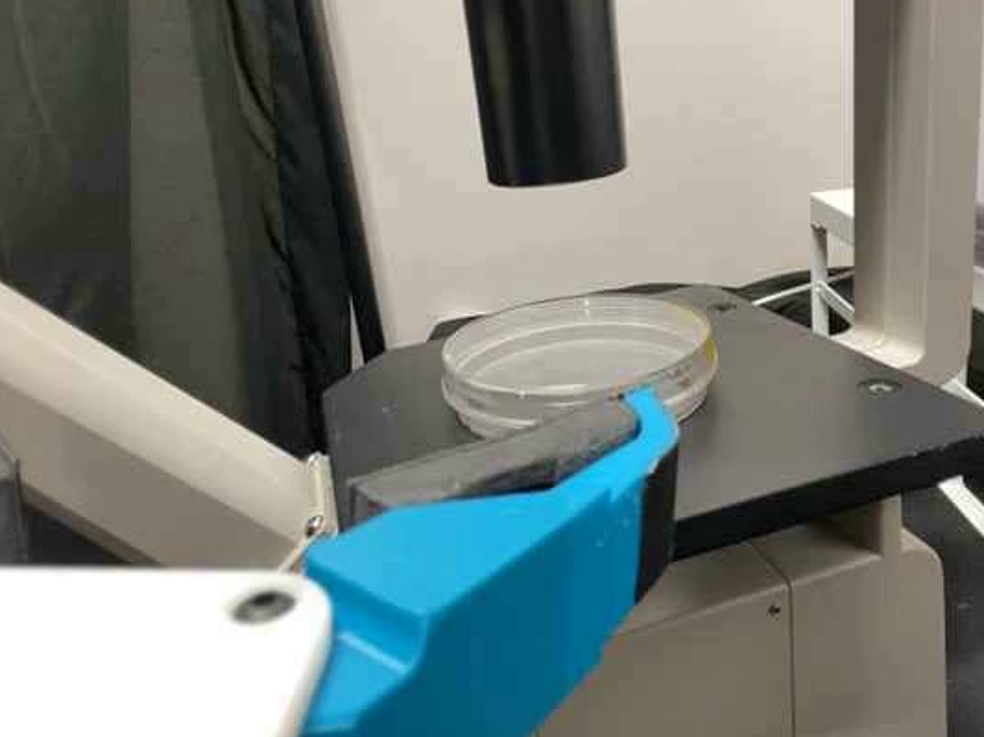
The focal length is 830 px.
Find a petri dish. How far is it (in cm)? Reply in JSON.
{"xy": [527, 364], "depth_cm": 26.8}
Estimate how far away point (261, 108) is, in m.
0.849
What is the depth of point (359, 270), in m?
0.922
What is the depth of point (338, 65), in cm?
89.2
